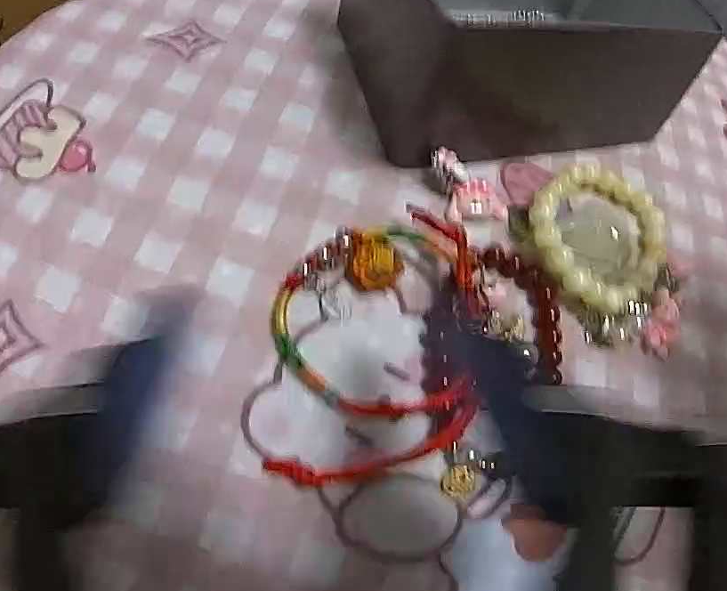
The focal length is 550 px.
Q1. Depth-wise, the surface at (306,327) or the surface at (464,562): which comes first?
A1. the surface at (464,562)

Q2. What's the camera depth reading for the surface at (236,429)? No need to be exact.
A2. about 146 mm

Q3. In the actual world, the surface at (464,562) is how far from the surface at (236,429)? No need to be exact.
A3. about 74 mm

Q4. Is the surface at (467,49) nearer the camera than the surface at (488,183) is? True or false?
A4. true

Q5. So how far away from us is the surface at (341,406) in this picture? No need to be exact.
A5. about 155 mm

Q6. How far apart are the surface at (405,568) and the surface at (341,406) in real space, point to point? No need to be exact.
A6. about 51 mm

